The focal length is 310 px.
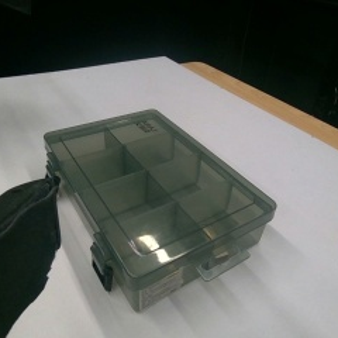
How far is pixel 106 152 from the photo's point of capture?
0.307m

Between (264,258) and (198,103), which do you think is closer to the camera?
(264,258)

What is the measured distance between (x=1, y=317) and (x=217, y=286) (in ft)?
0.645

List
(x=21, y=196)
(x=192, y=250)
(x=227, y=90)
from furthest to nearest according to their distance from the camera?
1. (x=227, y=90)
2. (x=192, y=250)
3. (x=21, y=196)

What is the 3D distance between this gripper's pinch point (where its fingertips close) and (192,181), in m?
0.212

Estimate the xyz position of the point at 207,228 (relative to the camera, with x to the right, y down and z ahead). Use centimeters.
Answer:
(2.8, 4.4, 22.2)

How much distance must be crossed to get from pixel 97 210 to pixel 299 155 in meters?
0.277

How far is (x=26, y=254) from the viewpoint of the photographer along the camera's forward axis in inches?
2.79

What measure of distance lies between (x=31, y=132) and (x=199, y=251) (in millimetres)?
293

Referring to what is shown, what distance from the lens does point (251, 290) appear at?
234 millimetres

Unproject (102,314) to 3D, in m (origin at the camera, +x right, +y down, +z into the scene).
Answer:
(-0.046, 0.102, 0.213)

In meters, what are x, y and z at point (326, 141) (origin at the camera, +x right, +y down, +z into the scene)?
(0.240, -0.042, 0.458)

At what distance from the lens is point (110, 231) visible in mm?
215

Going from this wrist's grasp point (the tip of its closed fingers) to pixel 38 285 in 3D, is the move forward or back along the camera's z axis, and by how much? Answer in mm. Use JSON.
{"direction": "back", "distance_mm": 35}

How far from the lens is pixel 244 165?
0.366 metres

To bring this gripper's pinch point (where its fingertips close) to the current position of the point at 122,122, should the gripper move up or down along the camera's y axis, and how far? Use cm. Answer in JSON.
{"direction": "up", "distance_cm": 6.0}

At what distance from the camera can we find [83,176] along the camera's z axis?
26.4 centimetres

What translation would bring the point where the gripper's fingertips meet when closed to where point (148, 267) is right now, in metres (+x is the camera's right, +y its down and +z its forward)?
(-0.025, 0.053, 0.081)

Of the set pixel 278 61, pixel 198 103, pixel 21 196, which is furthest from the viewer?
pixel 278 61

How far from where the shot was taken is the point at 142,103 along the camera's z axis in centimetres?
48.8

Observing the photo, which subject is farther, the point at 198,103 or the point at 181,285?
the point at 198,103

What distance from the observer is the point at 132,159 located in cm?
30.3

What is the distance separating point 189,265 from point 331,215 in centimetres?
17.9

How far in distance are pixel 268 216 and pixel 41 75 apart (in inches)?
19.24

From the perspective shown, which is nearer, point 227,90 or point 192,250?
point 192,250

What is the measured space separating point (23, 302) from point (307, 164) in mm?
370

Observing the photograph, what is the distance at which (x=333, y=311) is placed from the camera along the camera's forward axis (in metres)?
0.222
